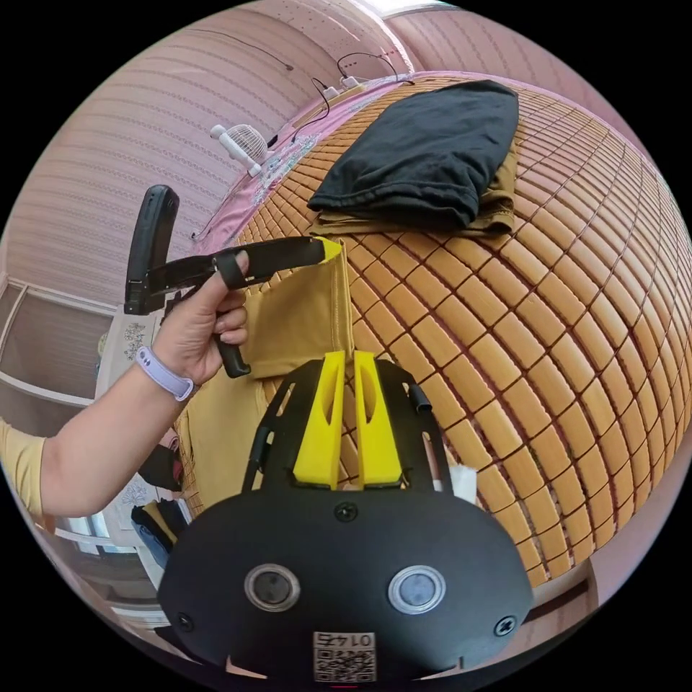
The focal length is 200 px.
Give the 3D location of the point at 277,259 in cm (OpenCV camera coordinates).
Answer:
(-5.5, -7.4, 14.4)

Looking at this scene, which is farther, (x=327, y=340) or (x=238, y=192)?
(x=238, y=192)

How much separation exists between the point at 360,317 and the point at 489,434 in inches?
5.48

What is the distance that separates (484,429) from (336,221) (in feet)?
0.855

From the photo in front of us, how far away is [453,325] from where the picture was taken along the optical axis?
13.3 cm

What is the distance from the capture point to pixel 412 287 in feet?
0.510

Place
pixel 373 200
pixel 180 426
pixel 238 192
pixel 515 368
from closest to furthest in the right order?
pixel 515 368, pixel 373 200, pixel 180 426, pixel 238 192

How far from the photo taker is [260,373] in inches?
9.69

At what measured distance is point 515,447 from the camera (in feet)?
0.315

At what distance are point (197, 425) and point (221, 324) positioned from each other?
0.446 m

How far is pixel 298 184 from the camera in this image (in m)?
0.322

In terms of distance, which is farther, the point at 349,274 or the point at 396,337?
the point at 349,274

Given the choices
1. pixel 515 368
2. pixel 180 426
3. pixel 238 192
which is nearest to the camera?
pixel 515 368

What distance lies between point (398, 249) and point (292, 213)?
0.254 meters

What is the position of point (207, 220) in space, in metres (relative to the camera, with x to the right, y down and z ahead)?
(-1.031, -0.981, 1.081)

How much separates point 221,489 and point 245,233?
604 mm

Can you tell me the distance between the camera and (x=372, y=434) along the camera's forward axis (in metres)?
0.071

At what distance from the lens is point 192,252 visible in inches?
43.52

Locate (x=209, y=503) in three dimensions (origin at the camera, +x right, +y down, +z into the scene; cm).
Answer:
(-34.8, 37.7, 35.2)

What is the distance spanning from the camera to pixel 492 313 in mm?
118

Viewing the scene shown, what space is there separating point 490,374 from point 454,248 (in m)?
0.102

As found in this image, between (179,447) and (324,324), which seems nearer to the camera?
(324,324)

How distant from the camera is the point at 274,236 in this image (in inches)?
12.73
